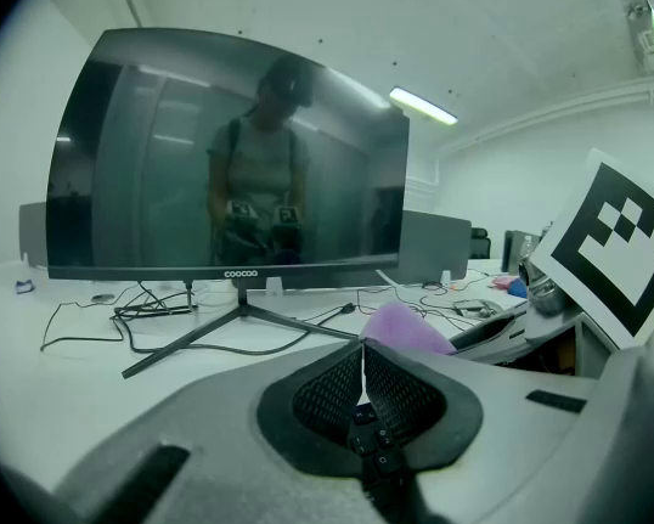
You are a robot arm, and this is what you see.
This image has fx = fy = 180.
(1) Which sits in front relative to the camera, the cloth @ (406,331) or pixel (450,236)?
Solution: The cloth @ (406,331), I think.
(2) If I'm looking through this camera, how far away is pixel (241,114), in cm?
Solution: It's roughly 20.2 cm from the lens.
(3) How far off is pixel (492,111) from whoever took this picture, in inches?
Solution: Maybe 68.4 in.
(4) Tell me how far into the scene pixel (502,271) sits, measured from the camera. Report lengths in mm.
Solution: About 714 mm.
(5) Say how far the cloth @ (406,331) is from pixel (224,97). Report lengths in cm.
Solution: About 34.4 cm.
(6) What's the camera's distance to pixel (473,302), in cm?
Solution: It's 33.4 cm away.
